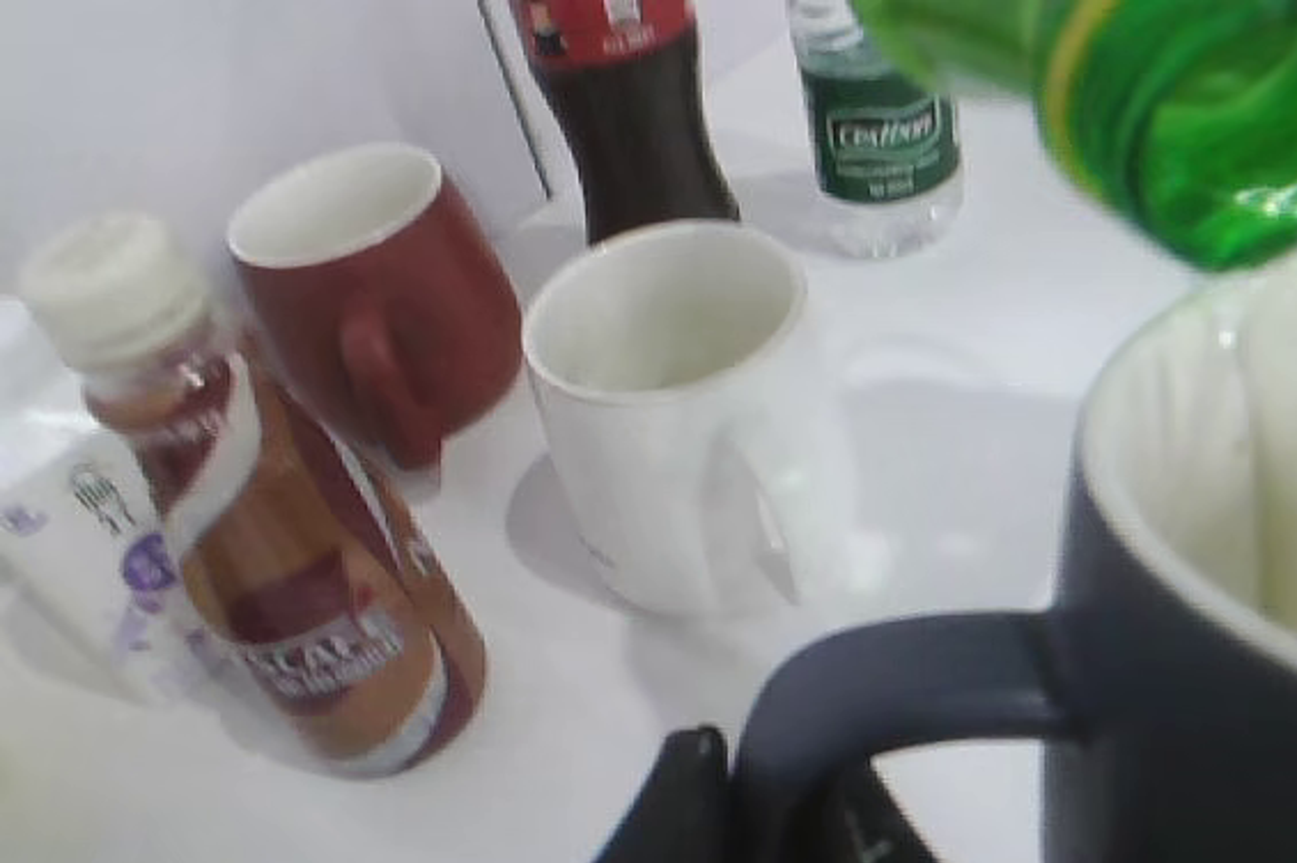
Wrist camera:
Question: Scanning this image left to right, as in English, would you reach the cup after or before the centre?
Answer: Before.

Question: A curtain is lowered over the photo from its top edge. Which of the cup or the bottle near x=308, y=568 gets covered first?
Answer: The cup.

Question: Is there more horizontal room between the cup and the left edge of the photo than between it and the right edge?
Answer: No.

